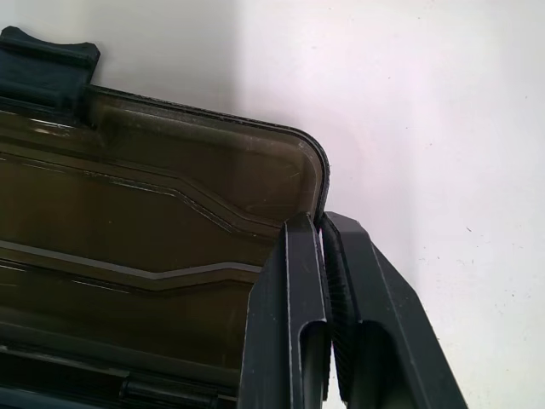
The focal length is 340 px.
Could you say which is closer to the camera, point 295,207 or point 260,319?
point 260,319

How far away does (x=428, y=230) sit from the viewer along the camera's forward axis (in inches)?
4.53

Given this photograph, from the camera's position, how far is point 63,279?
4.15 inches

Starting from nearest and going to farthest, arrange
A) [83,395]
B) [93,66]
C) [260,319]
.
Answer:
[260,319]
[83,395]
[93,66]

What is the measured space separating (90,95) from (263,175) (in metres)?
0.060

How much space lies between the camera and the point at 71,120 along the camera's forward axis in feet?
0.347

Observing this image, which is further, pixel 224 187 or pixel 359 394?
pixel 224 187

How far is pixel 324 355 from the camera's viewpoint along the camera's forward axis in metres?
0.061

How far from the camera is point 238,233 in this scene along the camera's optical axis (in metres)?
0.106

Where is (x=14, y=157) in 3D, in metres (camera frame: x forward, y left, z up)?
(0.111, 0.085, 0.016)

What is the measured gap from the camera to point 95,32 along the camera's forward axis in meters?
0.119

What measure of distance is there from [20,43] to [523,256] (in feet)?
0.609

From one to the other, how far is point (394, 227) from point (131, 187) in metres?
0.088

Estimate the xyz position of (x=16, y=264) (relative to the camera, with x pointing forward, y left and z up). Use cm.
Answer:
(10.8, 8.2, -2.0)

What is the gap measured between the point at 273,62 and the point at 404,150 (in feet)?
0.183

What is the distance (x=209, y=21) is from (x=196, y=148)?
5.1 cm

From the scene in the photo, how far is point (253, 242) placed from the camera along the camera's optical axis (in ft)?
0.345

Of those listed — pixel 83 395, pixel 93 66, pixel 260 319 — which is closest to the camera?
pixel 260 319

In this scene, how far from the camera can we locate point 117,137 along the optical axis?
0.355 ft

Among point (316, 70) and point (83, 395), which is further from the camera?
point (316, 70)

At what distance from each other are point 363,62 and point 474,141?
0.049m

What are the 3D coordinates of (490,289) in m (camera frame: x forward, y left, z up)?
(0.114, -0.075, -0.029)

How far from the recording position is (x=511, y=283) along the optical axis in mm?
115
